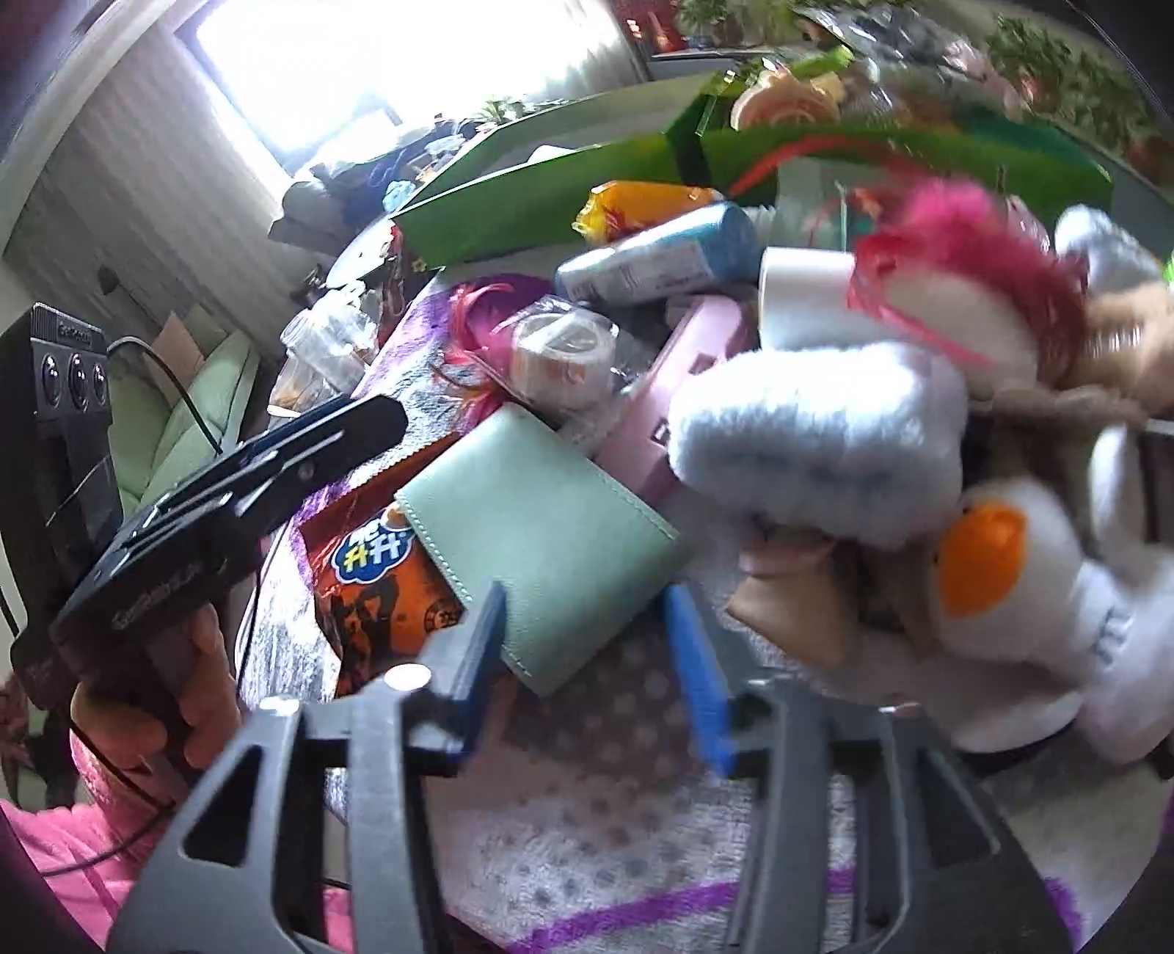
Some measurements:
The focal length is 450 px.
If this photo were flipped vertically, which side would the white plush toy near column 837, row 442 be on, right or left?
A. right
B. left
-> A
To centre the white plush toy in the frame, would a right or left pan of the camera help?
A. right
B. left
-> A
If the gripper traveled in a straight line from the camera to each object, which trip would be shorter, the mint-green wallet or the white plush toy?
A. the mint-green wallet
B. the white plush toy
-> B
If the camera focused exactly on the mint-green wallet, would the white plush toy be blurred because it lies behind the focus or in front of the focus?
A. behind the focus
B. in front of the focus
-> B
